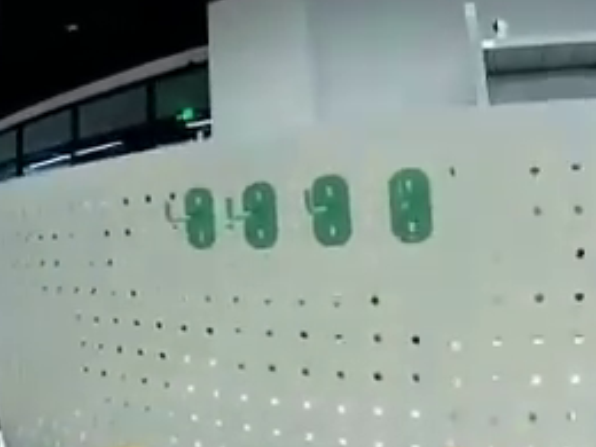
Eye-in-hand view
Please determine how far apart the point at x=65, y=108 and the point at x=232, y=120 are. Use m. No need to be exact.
2.50 m

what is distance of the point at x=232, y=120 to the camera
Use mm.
2988 mm

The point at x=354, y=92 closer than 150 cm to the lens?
no

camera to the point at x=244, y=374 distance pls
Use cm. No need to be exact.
35 cm

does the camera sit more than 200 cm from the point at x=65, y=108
yes

